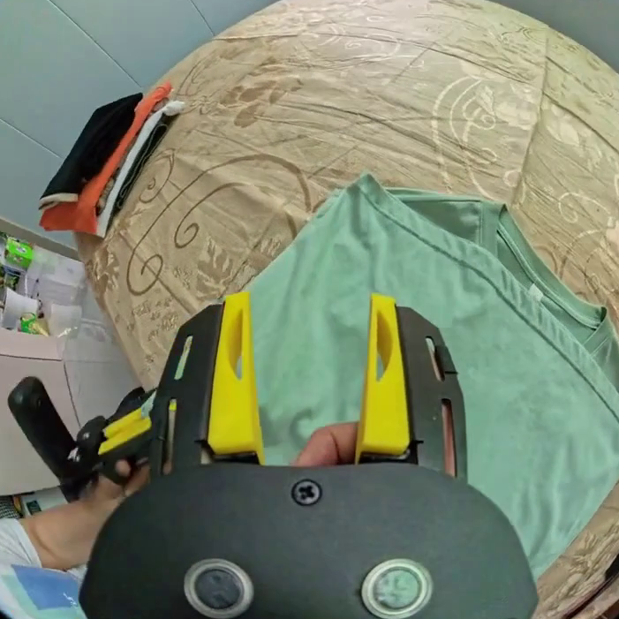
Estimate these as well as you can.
distance camera to the spot at <139, 350>: 34.8 centimeters.
distance camera to the spot at <478, 360>: 22.7 centimeters.
distance camera to the spot at <457, 324>: 23.7 centimeters.
distance camera to the spot at <409, 152>: 29.3 centimeters.
